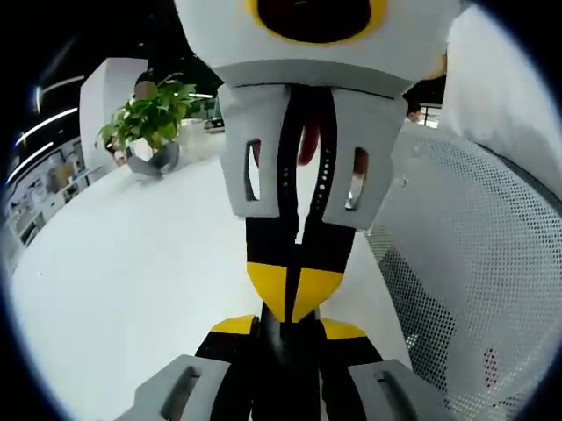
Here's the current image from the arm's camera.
If you measured from the camera, would point column 370, row 178 or point column 238, row 310 be closer?
=> Point column 370, row 178
Which is the closer of the two, point column 240, row 243 or point column 203, row 204?
=> Point column 240, row 243
Estimate the real-world distance between point column 252, row 263 and point column 237, row 254. Answer in centimeters.
=> Approx. 10.6 centimeters
